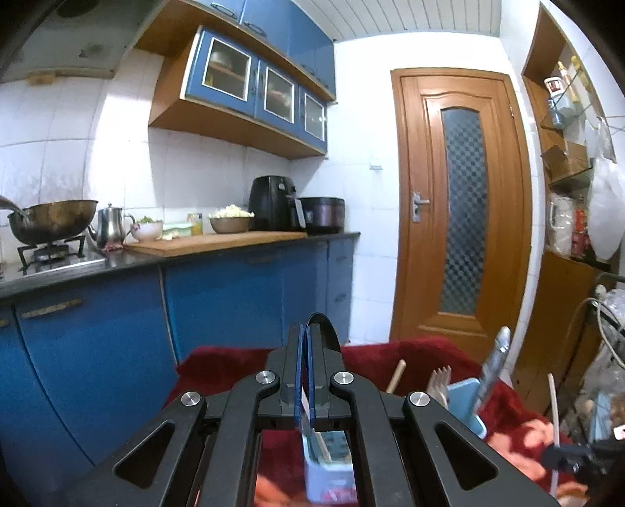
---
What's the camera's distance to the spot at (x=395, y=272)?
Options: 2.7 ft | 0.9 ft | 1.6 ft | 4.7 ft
4.7 ft
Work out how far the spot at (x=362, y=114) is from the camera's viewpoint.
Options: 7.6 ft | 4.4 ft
4.4 ft
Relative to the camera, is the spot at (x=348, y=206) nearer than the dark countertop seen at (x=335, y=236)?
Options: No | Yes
No
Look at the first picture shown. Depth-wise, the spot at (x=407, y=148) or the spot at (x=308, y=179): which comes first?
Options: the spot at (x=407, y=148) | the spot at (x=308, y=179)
the spot at (x=407, y=148)
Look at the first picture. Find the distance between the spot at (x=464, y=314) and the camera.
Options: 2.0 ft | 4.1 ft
4.1 ft
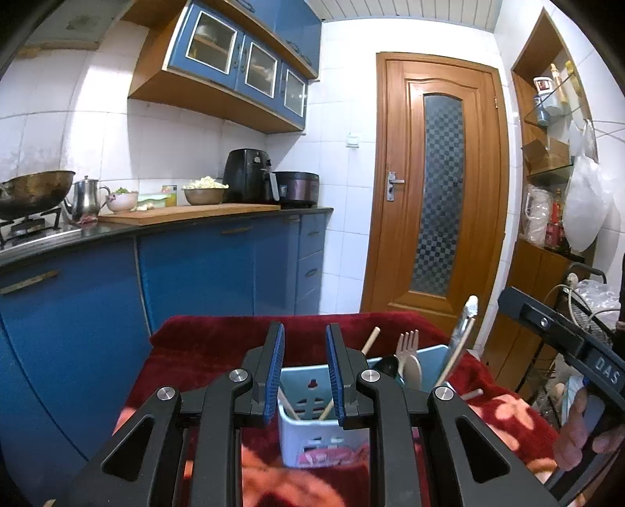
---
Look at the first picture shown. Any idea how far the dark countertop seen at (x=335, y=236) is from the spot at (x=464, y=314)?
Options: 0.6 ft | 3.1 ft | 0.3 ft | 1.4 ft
3.1 ft
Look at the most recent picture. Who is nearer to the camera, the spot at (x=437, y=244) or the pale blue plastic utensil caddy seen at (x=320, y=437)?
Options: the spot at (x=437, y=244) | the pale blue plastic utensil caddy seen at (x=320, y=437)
the pale blue plastic utensil caddy seen at (x=320, y=437)
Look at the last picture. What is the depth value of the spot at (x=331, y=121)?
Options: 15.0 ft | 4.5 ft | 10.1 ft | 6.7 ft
4.5 ft
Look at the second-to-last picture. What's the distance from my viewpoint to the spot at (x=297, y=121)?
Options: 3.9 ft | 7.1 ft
3.9 ft
